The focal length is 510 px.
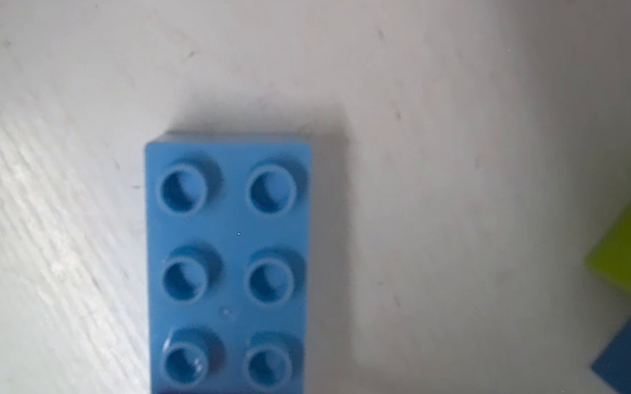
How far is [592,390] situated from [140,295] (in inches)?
4.33

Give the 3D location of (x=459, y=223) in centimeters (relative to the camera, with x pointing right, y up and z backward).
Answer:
(3.1, -0.5, -12.4)

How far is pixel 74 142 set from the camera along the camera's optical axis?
0.106 meters

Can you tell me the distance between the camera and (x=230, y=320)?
9.6 centimetres

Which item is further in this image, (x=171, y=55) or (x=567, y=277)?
(x=567, y=277)

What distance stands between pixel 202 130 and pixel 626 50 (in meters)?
0.091

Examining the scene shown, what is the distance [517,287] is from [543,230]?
0.013 metres

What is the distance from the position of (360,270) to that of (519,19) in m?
0.060

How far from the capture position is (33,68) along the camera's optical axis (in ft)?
0.332

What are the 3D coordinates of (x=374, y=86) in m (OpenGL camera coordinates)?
(0.012, 0.022, -0.115)

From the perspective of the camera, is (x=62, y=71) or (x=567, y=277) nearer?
(x=62, y=71)

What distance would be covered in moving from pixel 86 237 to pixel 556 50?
110 mm

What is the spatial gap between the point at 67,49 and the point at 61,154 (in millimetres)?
22

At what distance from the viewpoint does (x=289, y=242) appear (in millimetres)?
96

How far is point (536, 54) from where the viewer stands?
0.120 m

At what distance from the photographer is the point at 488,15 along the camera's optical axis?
116mm

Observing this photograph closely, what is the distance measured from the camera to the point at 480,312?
0.426 feet

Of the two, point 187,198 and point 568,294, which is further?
point 568,294

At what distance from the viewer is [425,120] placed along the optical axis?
0.118 meters

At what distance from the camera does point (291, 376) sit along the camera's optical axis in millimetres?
100

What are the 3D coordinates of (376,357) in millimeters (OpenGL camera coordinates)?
(13, -36, -128)
